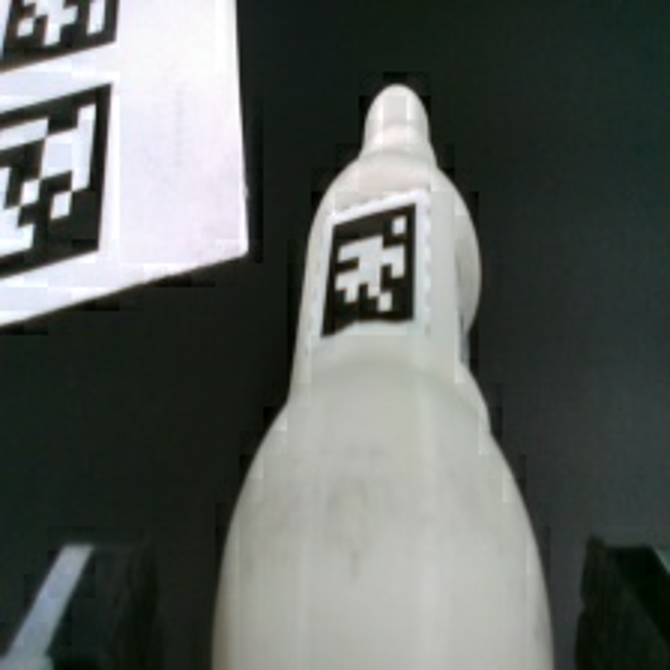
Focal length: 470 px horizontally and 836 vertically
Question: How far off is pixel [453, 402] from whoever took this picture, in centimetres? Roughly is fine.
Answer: That's 8 centimetres.

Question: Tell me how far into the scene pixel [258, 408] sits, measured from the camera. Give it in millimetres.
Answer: It's 141 millimetres away.

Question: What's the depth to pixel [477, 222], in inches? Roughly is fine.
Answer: That's 6 inches.

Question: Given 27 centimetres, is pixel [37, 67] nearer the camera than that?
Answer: yep

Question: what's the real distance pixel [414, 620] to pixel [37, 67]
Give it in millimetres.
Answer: About 205 millimetres apart.

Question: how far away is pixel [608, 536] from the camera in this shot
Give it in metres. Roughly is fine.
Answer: Its depth is about 0.12 metres.

